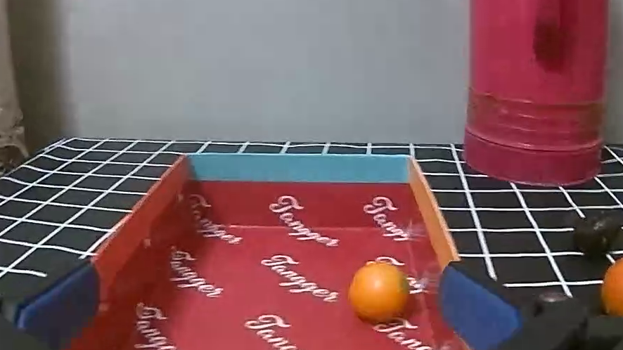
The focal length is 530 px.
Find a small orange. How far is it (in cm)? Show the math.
Location: (380, 290)
Opposite edges: (368, 321), (389, 263)
Size in pixels = √((389 − 368)² + (321 − 263)²) = 62 px
True size ≈ 3.3 cm
Distance from the camera = focal length × true size / size in pixels = 530 × 3.3 / 62 = 28.2 cm
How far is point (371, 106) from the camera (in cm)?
60.2
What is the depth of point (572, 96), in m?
0.41
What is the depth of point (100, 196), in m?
0.46
